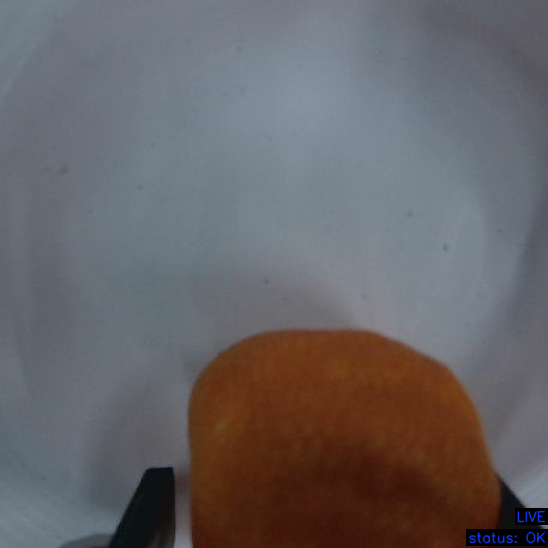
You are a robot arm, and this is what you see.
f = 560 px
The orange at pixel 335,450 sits 5.2 centimeters from the gripper's fingertips.
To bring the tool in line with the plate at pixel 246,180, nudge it left.
